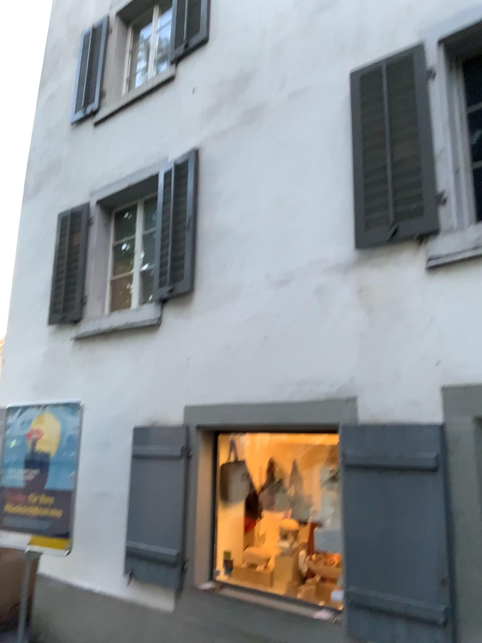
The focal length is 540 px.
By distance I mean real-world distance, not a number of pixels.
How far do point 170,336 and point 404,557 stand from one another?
2617 millimetres

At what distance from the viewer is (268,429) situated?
4027 mm

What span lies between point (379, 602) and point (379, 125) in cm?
300

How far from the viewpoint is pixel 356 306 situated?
11.8ft

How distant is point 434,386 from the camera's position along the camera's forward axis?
313 cm

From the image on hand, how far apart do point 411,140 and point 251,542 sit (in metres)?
3.32

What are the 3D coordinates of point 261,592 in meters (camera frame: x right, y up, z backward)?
(0.15, -1.99, -3.85)

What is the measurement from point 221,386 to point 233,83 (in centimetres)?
278

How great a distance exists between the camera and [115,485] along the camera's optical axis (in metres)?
4.92

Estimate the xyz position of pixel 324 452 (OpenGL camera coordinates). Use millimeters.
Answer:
(634, -1040, -4070)

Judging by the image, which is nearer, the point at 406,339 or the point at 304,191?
the point at 406,339

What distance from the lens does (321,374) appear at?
144 inches

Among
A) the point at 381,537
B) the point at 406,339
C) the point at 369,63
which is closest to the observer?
the point at 381,537

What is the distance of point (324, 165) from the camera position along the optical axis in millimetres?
4035

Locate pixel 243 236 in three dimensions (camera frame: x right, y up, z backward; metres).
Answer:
(0.03, 0.65, -4.47)

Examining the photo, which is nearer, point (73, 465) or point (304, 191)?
point (304, 191)

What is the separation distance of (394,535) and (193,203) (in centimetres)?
318

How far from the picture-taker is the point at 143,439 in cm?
459

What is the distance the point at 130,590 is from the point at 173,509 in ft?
2.60

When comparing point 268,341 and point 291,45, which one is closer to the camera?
point 268,341

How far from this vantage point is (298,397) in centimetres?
375

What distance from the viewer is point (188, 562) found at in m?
4.07

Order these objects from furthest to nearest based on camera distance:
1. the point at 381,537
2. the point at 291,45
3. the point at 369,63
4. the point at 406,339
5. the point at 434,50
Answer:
the point at 291,45 > the point at 369,63 > the point at 434,50 > the point at 406,339 > the point at 381,537
